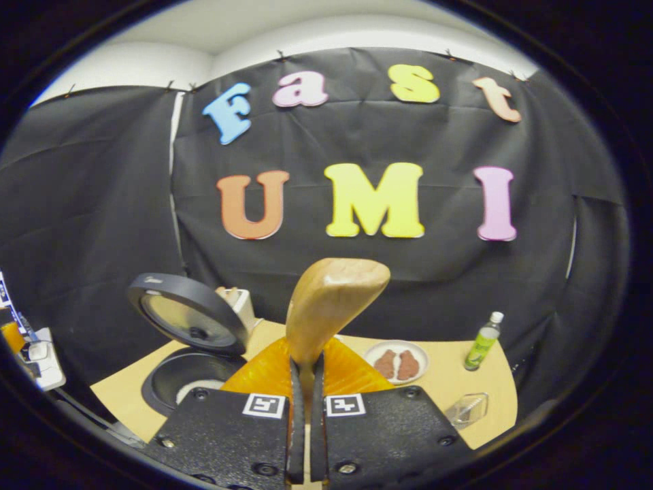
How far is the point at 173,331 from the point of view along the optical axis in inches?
13.20

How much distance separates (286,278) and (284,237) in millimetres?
187

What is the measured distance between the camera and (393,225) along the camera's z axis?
0.762 meters

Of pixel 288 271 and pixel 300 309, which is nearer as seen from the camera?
pixel 300 309

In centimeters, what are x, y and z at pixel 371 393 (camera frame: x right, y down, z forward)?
(2.0, 6.6, 6.6)

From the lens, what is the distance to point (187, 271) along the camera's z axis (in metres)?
0.918

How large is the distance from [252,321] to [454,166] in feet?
3.246

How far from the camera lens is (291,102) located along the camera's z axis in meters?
0.711

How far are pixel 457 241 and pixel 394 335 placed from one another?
0.489 metres

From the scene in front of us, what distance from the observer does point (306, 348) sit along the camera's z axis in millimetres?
100

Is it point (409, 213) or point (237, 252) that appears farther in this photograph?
point (237, 252)

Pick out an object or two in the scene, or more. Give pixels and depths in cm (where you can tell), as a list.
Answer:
- spoon (332, 299): 8.4 cm
- cooker (183, 384)

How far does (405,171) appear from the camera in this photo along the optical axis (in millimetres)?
719

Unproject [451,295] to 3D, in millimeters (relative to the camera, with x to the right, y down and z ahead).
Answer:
(489, 214, 720)

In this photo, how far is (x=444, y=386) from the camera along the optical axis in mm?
400

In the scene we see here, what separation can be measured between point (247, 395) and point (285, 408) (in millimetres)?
16

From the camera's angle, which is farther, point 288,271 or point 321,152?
point 288,271

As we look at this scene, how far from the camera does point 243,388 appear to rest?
73 millimetres
